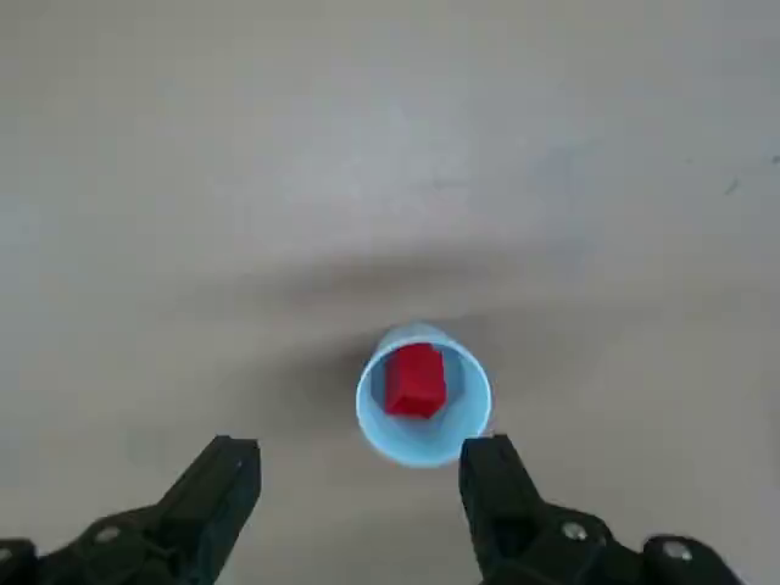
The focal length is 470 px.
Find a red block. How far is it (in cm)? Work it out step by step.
Pixel: (416, 390)
Edges: (414, 344), (414, 416)
Span in pixels = 416 - 344 = 72 px
Actual span ≈ 4.7 cm
Distance = focal length · actual span / span in pixels = 470 · 4.7 / 72 = 30.7 cm
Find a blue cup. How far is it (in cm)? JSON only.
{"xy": [412, 441], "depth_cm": 29.8}
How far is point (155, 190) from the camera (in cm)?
32.3
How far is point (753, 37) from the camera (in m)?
0.315
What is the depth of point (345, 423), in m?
0.355
